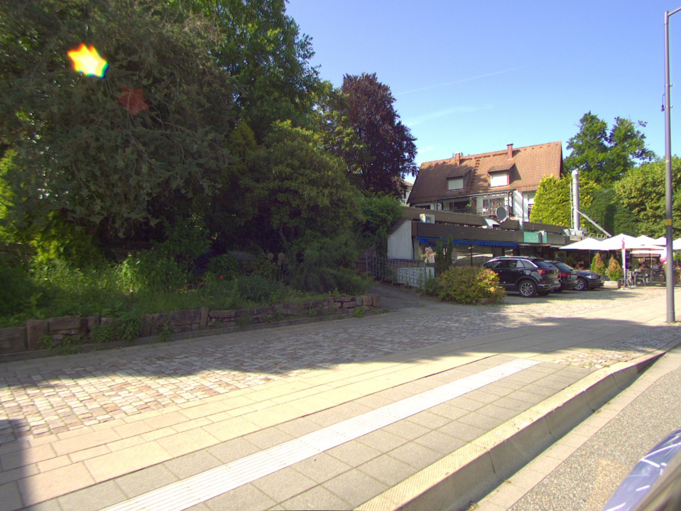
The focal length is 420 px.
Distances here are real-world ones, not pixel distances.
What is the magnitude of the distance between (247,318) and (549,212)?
41865 mm

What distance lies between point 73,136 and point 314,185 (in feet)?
18.1

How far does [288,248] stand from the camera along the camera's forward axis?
36.0 ft

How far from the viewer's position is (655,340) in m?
7.73

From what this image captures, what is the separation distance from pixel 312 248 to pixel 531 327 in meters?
4.91

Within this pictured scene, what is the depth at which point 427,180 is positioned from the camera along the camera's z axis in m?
60.0

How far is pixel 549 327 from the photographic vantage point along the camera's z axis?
9.01 metres

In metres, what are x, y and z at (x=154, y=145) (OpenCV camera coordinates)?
(-3.58, -2.02, 7.89)

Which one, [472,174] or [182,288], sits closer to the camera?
[182,288]

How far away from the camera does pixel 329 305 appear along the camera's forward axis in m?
9.69

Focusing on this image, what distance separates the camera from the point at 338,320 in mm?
9391

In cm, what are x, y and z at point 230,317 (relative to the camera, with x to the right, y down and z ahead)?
(-210, 113, 790)

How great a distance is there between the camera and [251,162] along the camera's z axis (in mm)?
10670

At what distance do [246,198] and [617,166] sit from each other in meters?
68.3

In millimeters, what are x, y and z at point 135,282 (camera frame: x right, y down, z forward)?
(-3851, 480, 7720)

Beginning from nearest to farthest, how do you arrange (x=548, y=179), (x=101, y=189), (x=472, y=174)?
(x=101, y=189)
(x=548, y=179)
(x=472, y=174)

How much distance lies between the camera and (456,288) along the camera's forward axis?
13435 millimetres

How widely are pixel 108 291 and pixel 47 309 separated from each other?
92 centimetres

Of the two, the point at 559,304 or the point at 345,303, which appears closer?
the point at 345,303

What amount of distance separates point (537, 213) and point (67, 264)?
146ft

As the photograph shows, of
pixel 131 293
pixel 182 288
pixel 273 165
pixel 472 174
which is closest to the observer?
pixel 131 293

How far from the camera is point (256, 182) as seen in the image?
32.8 feet

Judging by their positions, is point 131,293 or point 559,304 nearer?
point 131,293
